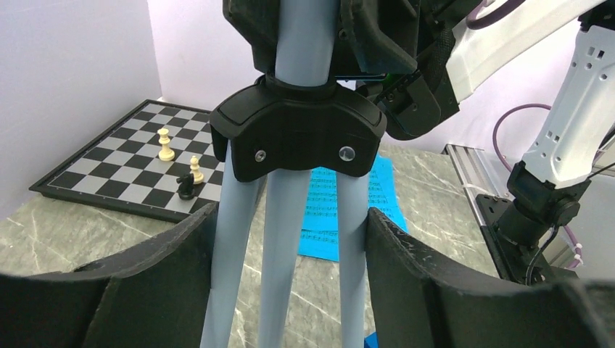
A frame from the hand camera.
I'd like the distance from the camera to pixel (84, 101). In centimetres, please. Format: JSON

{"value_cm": 52.9}

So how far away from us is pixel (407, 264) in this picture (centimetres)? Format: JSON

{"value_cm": 8.3}

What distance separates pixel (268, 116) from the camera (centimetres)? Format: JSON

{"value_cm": 10.4}

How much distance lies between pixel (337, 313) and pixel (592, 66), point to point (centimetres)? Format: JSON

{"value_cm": 39.2}

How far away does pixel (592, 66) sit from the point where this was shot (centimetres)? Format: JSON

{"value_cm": 32.8}

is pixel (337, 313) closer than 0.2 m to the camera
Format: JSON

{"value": false}

